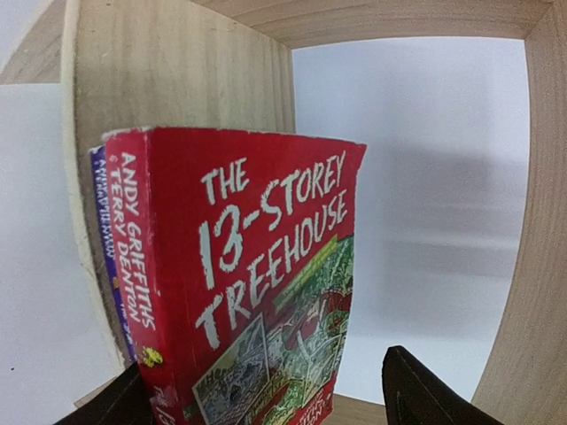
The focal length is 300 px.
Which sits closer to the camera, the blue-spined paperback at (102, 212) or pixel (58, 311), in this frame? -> Closer: the blue-spined paperback at (102, 212)
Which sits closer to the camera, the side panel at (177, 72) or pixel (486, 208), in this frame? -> Closer: the side panel at (177, 72)
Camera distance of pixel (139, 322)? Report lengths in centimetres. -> About 6.4 cm from the camera.
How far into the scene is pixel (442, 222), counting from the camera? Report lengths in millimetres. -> Estimated at 374 mm.
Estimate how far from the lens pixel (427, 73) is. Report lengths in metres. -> It's roughly 0.338 m from the lens.
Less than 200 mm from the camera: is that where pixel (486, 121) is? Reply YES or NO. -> NO
